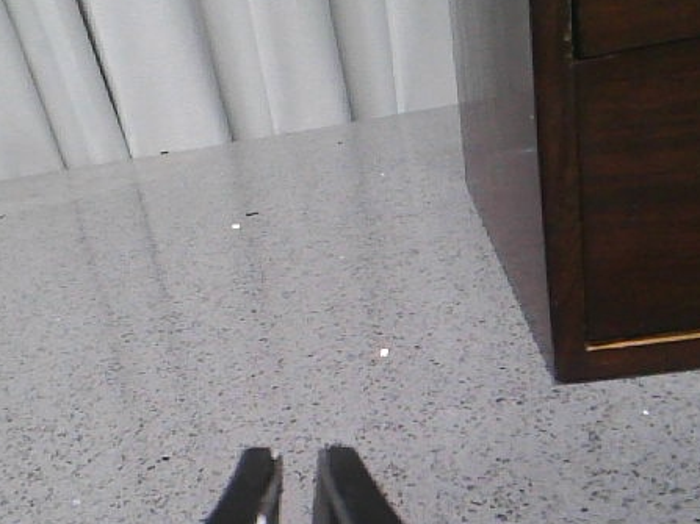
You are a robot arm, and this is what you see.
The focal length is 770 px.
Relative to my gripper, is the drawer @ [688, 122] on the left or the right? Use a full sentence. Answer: From the hand's current position, the drawer @ [688, 122] is to the right.
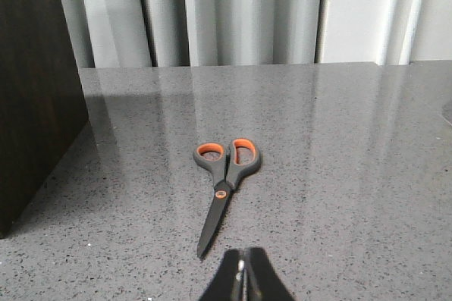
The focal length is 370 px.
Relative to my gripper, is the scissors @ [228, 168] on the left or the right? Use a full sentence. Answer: From the hand's current position, the scissors @ [228, 168] is to the left.
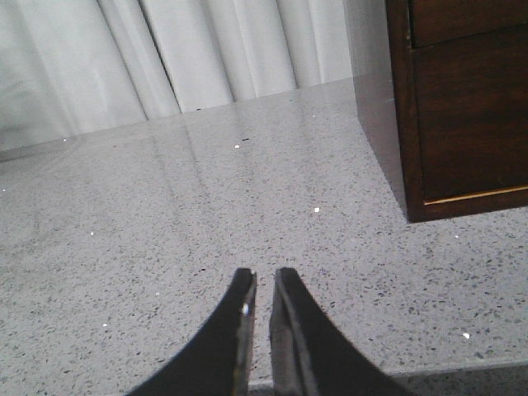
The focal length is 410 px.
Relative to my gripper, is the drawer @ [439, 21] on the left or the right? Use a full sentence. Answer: From the hand's current position, the drawer @ [439, 21] is to the right.
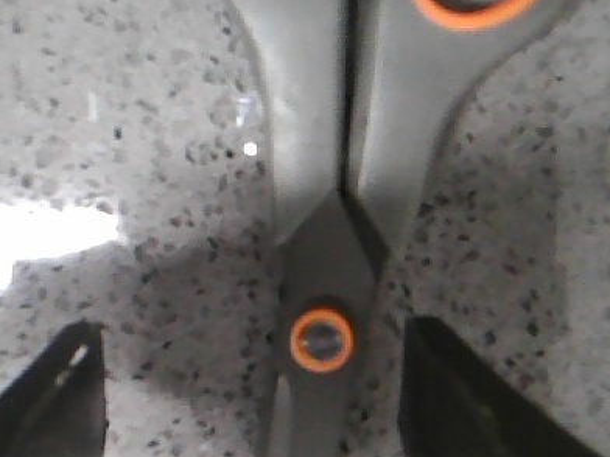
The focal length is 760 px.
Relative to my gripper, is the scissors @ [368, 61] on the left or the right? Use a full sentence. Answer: From the hand's current position, the scissors @ [368, 61] is to the right.
